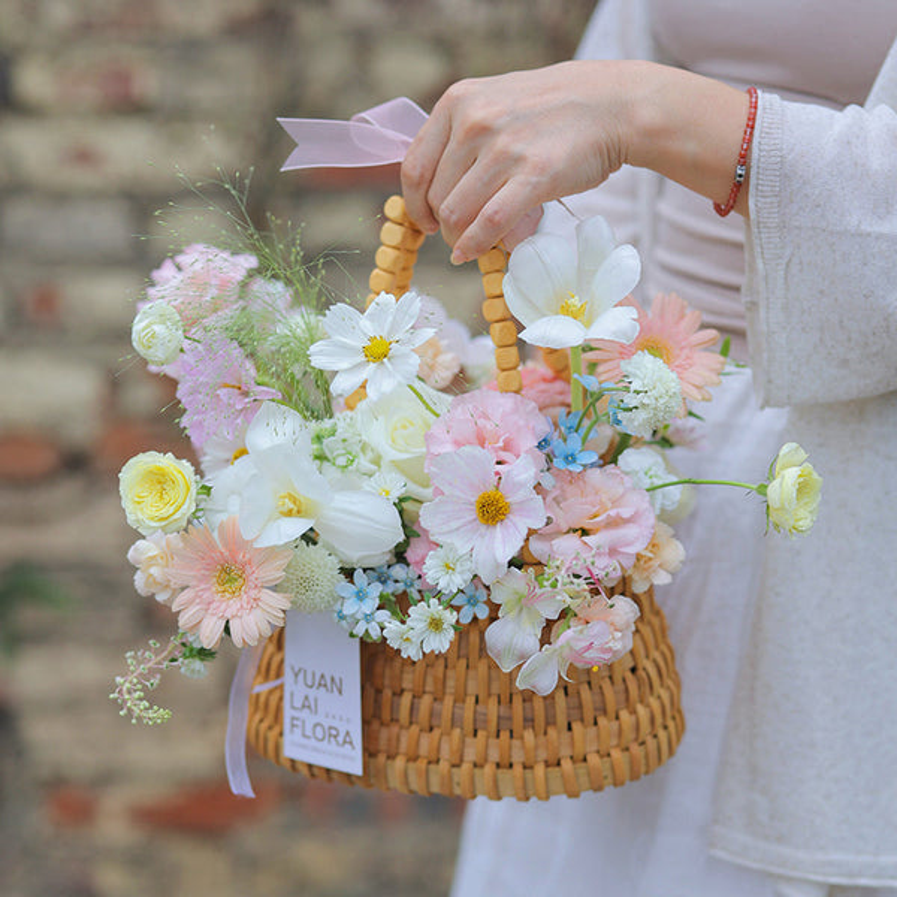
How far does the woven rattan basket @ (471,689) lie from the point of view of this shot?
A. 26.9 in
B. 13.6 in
A
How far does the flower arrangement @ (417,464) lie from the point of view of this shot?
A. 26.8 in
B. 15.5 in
A
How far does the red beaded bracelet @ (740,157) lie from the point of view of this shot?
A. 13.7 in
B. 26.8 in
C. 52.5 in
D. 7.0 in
B
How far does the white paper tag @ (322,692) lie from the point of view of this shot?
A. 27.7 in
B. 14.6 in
A
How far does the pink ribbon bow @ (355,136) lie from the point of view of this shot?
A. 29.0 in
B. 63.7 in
A
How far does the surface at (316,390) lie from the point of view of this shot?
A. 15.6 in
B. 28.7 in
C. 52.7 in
B
